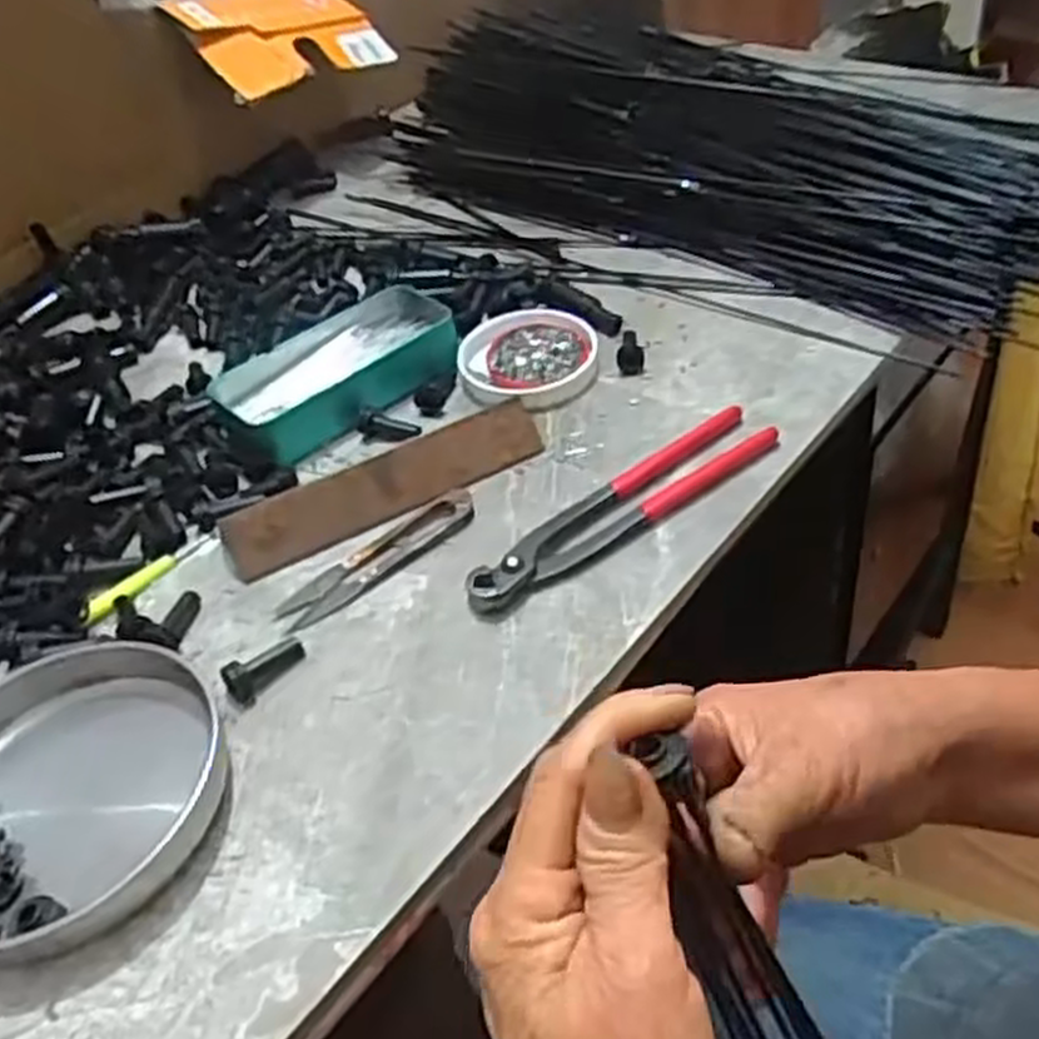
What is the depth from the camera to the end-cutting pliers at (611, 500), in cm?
53.6
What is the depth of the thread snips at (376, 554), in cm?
52.9
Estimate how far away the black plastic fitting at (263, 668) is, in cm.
47.4
